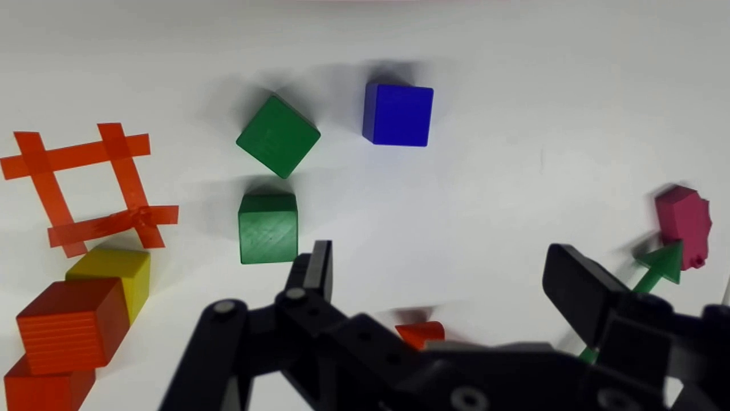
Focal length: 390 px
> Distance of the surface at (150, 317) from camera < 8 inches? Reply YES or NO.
NO
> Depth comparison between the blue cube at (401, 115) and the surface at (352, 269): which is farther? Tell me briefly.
I think the surface at (352, 269).
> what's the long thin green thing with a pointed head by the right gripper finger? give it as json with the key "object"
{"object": "arrow"}
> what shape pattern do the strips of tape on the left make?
a crossed, hashtag-like square
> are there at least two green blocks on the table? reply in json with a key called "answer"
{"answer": "yes"}
